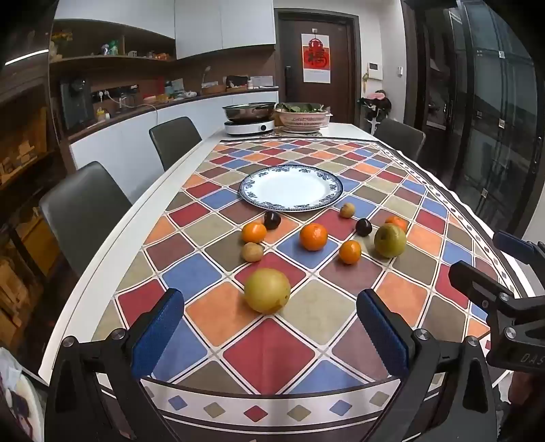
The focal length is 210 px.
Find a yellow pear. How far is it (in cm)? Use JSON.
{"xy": [266, 290], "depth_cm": 19.6}
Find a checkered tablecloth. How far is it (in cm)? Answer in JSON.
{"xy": [273, 354], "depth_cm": 17.9}
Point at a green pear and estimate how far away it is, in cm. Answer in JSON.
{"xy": [390, 239], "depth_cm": 24.6}
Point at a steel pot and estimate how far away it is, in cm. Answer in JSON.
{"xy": [249, 117], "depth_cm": 85.1}
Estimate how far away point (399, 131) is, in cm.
76.8
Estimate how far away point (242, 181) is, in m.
0.456
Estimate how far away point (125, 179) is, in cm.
94.8
